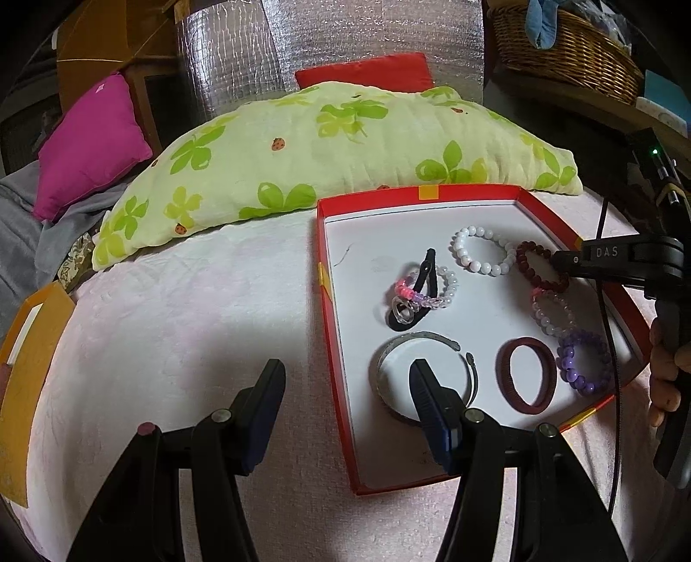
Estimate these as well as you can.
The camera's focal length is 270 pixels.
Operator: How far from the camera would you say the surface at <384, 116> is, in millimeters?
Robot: 288
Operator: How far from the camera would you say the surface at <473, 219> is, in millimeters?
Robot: 262
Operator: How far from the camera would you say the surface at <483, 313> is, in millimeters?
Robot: 177
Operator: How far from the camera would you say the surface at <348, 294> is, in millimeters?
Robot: 206
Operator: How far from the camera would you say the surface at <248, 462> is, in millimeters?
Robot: 66
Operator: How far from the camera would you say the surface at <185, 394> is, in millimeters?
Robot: 160
